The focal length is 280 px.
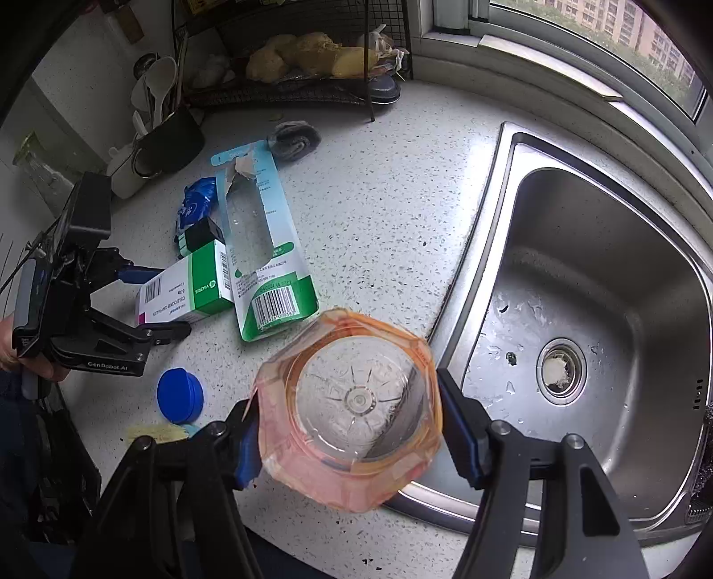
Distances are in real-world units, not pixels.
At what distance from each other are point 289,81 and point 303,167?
0.146m

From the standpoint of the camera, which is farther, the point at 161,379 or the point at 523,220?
the point at 523,220

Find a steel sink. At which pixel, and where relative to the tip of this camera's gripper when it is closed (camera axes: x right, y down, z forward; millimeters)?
(579, 312), offset (370, -19, 220)

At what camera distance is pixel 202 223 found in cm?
21.8

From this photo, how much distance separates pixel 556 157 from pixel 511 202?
0.127 m

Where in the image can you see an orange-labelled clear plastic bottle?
(352, 414)

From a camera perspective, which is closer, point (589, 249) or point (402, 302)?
point (402, 302)

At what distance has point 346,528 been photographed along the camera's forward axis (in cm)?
14.5

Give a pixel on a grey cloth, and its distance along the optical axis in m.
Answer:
(294, 138), 0.241 m

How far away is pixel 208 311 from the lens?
201 millimetres

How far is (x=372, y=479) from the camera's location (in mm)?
75

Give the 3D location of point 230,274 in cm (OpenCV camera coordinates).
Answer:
(-10.7, -2.3, 20.7)

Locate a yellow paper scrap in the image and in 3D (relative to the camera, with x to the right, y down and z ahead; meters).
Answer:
(152, 432), at (-0.173, 0.109, 0.158)

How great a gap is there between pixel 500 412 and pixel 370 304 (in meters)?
0.274

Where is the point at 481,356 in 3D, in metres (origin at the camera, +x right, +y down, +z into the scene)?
(0.173, 0.078, 0.355)

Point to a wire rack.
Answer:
(294, 58)

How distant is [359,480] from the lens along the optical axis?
0.245ft

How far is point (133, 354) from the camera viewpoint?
0.145 meters

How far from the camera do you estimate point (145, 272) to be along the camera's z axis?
0.207 meters

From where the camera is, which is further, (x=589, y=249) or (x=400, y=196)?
(x=589, y=249)

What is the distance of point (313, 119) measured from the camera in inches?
11.57

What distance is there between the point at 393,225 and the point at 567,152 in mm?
256

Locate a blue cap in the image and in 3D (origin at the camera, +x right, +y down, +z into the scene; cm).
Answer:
(181,394), at (-14.2, 7.4, 17.4)
